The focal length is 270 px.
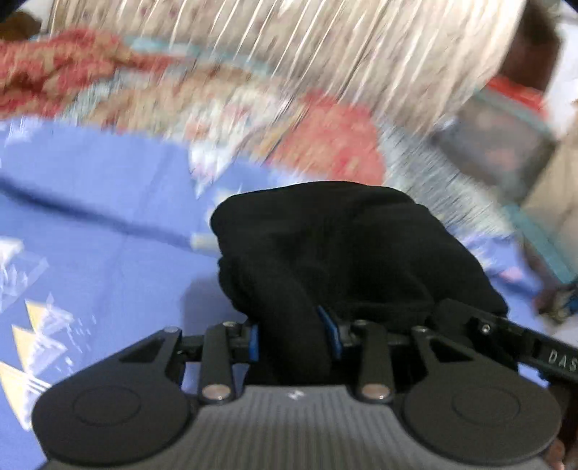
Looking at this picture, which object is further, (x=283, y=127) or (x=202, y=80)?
(x=202, y=80)

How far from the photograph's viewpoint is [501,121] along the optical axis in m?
0.768

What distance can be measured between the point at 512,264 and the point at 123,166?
883 millimetres

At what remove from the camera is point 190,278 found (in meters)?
0.296

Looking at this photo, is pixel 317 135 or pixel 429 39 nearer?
pixel 317 135

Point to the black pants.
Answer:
(347, 253)

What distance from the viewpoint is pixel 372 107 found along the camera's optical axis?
1078 millimetres

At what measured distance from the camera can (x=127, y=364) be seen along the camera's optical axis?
0.205 ft

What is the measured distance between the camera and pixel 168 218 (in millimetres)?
333

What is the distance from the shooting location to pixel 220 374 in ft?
0.217

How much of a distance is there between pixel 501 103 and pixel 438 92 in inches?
13.13

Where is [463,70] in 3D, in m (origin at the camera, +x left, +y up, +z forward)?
(-0.810, 0.857, 0.892)

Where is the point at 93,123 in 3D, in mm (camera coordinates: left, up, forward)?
(361, 223, 341)

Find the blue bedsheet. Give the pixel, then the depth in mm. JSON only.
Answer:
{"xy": [102, 202], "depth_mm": 298}

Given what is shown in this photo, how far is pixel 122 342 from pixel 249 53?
106.5 centimetres

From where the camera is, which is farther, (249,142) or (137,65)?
(137,65)

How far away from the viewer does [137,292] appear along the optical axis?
0.826ft

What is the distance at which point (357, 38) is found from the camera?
83.2 cm

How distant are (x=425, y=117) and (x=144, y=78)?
1.214 meters
